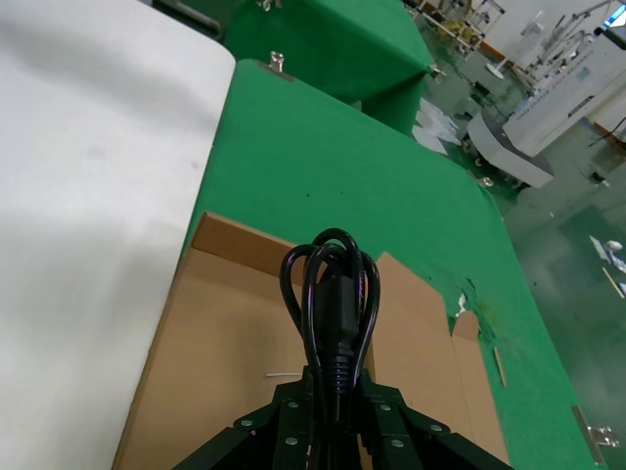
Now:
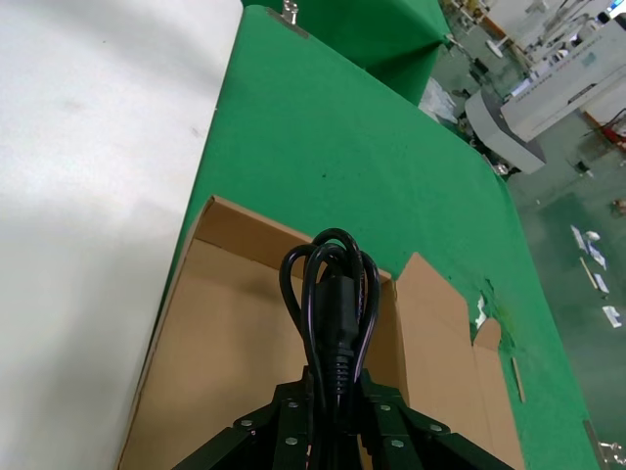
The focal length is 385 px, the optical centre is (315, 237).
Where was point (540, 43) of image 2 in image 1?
[540, 62]
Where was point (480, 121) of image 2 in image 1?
[483, 141]
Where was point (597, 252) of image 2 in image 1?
[621, 261]
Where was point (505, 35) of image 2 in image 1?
[504, 58]
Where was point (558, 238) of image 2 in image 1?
[576, 250]
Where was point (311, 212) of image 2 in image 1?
[296, 226]
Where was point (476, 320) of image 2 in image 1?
[456, 314]
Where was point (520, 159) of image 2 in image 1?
[527, 174]
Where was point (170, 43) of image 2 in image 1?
[173, 97]
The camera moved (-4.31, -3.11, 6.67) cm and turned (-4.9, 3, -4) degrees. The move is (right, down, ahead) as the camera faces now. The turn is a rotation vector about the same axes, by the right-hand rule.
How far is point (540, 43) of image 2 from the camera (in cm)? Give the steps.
Match in image 1: (540, 62)
Lens distortion: small
Corrected for the turn = (540, 62) rotated by (4.9, -3, 4) degrees = (535, 43)
Disparity in x = 535 − 540 = -5 px, too small to triangulate
Depth by eye ≈ 585.7 cm
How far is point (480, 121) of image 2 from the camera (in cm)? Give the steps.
Match in image 1: (483, 141)
Lens distortion: small
Corrected for the turn = (483, 141) rotated by (4.9, -3, 4) degrees = (471, 119)
Disparity in x = 471 − 480 = -9 px, too small to triangulate
Depth by eye ≈ 289.2 cm
